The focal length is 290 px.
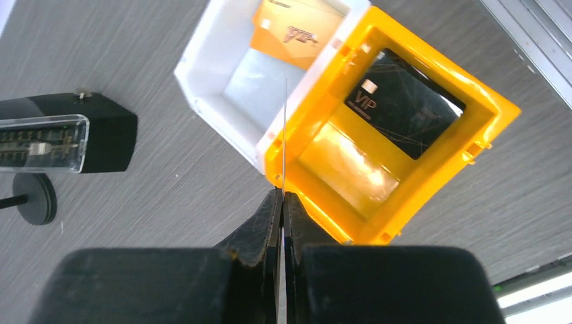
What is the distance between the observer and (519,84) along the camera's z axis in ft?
0.786

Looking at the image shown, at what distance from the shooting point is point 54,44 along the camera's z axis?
45.8 cm

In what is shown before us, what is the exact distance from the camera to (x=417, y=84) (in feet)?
0.802

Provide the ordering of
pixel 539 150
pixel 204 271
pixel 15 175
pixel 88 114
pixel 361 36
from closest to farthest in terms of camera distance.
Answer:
pixel 204 271 < pixel 361 36 < pixel 539 150 < pixel 88 114 < pixel 15 175

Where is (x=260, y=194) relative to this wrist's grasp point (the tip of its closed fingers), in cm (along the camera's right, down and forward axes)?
(-3.0, 2.1, 20.5)

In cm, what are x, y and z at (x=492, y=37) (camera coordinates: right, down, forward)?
(17.1, -10.5, 24.2)

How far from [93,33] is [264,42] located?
0.301m

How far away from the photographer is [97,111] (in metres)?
0.382

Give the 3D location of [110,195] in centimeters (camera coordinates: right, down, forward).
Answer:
(-28.5, 5.2, 46.4)

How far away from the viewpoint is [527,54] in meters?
0.241

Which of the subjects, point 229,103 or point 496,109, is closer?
point 496,109

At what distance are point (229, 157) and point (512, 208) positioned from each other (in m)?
0.297

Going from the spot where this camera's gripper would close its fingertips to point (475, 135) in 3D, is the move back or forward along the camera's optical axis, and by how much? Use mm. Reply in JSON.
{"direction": "forward", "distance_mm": 41}

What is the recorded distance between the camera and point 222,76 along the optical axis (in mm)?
323

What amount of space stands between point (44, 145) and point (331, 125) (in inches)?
13.02

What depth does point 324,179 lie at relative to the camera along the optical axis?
0.317 metres

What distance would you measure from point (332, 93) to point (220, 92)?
153 millimetres

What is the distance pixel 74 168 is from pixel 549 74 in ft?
1.700

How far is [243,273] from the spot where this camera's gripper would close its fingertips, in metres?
0.106

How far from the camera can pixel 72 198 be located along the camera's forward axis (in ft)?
1.661

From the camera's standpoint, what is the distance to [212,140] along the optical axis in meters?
0.369

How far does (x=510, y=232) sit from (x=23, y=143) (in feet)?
1.651

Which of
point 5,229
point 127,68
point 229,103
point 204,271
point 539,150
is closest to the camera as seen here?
point 204,271

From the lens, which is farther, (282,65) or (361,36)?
(282,65)

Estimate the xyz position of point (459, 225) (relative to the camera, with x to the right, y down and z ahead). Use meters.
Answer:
(0.162, 0.059, 0.275)

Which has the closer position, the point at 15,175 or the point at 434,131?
the point at 434,131

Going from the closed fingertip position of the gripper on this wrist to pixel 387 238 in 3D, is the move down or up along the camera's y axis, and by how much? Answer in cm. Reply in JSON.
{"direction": "down", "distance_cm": 4.2}
